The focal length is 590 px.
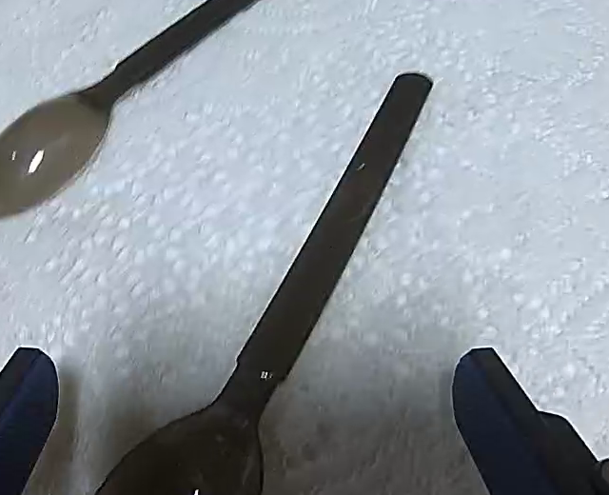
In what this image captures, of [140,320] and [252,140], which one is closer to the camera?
[140,320]

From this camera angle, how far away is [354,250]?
0.479ft

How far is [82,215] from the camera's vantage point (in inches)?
5.85

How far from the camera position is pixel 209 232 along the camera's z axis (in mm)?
148

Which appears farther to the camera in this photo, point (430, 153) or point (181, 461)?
point (430, 153)

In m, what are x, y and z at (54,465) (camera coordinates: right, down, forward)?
(-0.054, 0.050, 0.116)

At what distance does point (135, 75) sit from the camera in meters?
0.171

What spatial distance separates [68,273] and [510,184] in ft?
0.401

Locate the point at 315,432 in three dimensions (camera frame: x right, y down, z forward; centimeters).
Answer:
(0.3, 4.0, 12.3)

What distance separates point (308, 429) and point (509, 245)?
0.071 m

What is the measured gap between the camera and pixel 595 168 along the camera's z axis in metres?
0.163

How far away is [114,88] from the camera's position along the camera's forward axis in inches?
6.65

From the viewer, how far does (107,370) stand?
5.05 inches

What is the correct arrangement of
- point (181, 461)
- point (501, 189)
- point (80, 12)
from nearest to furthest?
point (181, 461), point (501, 189), point (80, 12)

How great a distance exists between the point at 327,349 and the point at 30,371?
6.5 centimetres

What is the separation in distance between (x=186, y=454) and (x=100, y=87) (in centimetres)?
11.6

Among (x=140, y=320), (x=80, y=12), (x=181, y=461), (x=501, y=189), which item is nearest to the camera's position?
(x=181, y=461)

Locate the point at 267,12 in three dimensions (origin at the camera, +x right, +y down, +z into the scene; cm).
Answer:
(-1.2, -8.1, 19.1)

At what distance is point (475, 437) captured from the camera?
0.104m

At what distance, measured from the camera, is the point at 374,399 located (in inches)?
5.02

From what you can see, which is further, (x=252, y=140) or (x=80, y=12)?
(x=80, y=12)

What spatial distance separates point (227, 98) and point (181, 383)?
3.43 inches

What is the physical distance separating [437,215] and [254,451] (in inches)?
3.01
